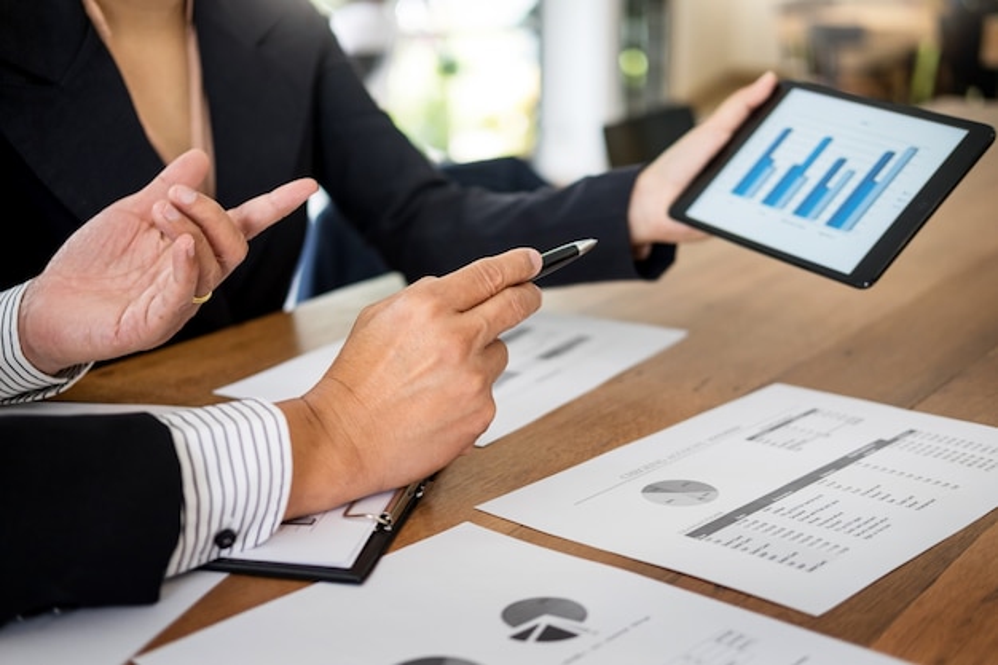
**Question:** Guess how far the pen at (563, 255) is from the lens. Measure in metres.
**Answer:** approximately 1.043 m

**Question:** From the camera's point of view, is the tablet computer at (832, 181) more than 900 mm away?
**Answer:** yes

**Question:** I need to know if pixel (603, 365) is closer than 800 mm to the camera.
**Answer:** no

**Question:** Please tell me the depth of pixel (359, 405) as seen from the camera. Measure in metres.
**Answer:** approximately 0.983 m

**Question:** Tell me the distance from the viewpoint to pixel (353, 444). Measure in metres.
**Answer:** approximately 0.980 m

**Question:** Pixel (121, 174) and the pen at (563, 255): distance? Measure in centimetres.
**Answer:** approximately 38.8 cm

